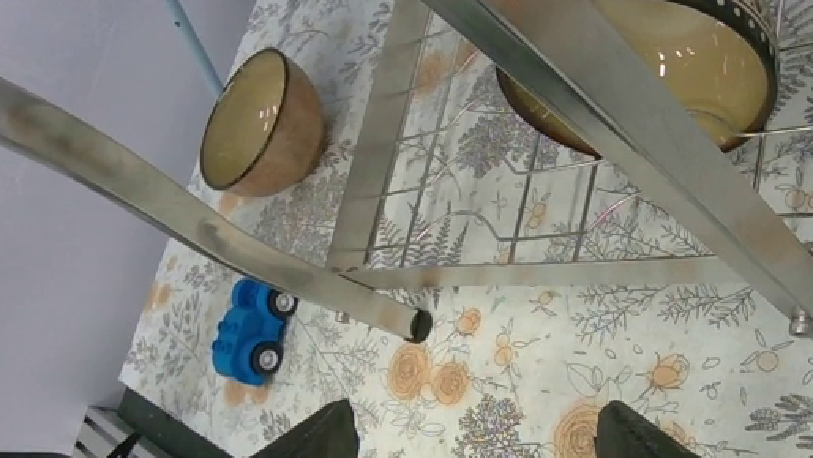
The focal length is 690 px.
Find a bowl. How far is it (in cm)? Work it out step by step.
Location: (256, 174)
Endpoints: (236, 193), (299, 67)
Span in pixels = sqrt((299 - 236)^2 + (193 - 67)^2) = 141 px
Real span ≈ 11.4 cm
Depth = focal length * real span / span in pixels = 690 * 11.4 / 141 = 55.8 cm
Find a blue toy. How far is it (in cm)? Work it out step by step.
Location: (247, 348)
Endpoints: (221, 322), (280, 342)
Span in pixels = sqrt((280 - 221)^2 + (342 - 322)^2) = 62 px
Real span ≈ 5.0 cm
Depth = focal length * real span / span in pixels = 690 * 5.0 / 62 = 55.6 cm
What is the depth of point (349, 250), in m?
0.42
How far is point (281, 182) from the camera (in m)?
0.58
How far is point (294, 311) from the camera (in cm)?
56.0
